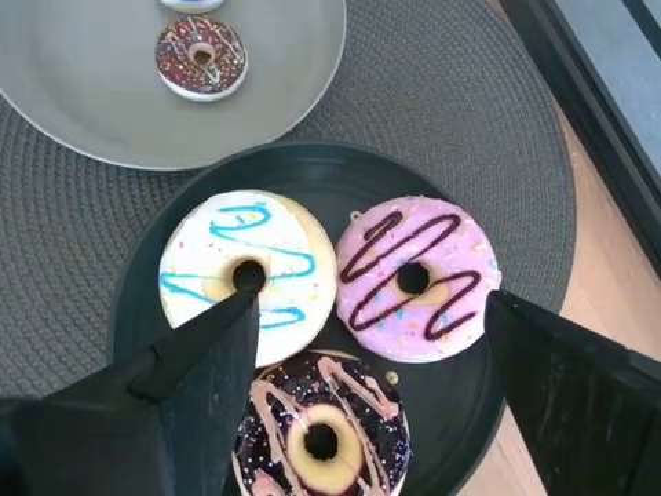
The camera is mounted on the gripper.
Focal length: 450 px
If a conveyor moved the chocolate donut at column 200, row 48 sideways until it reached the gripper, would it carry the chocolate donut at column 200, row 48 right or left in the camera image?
right
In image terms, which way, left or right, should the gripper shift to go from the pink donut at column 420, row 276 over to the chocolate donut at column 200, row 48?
left
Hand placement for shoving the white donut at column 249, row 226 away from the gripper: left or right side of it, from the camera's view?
right
